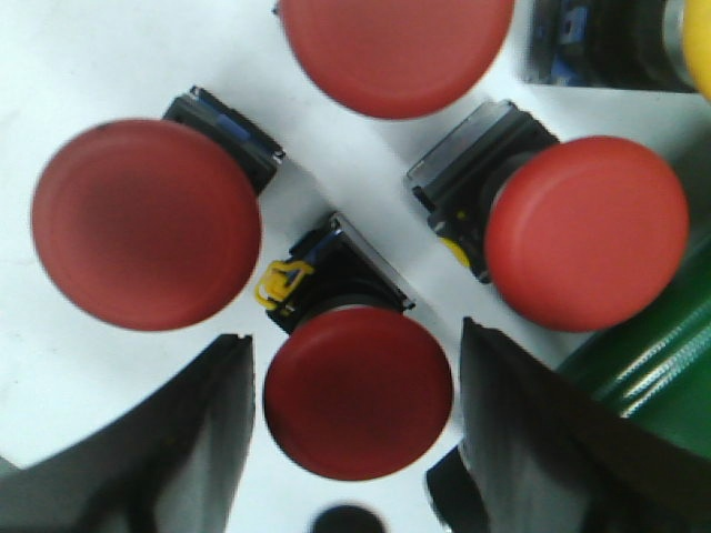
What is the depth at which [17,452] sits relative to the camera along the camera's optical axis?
187mm

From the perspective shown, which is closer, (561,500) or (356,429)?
(561,500)

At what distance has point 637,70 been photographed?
0.125m

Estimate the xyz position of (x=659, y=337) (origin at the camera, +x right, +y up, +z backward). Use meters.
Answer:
(0.066, -0.021, -0.120)

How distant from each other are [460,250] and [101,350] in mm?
121

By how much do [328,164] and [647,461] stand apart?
0.394ft

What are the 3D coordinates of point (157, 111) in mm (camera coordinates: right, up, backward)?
(-57, 38, -158)

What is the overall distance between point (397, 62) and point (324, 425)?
7.0 centimetres

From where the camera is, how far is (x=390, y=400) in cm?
10.8

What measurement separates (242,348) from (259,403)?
0.283 ft

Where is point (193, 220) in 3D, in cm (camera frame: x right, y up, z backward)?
(-2.8, 0.4, -9.3)

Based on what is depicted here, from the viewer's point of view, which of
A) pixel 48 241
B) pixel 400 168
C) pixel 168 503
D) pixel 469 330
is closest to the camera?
pixel 168 503

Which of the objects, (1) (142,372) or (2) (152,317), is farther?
(1) (142,372)

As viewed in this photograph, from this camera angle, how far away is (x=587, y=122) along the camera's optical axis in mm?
172

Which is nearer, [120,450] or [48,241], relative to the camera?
[120,450]

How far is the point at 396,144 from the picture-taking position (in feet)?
0.552

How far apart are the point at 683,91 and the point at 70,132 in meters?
0.158

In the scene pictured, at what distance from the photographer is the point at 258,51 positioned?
0.156 m

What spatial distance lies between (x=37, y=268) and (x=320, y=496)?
0.413 feet

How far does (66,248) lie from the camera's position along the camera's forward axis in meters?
0.092

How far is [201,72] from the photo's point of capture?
0.156 metres

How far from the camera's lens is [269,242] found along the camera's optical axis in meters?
0.173

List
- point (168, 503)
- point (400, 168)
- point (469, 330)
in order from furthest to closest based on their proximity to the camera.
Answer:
point (400, 168), point (469, 330), point (168, 503)
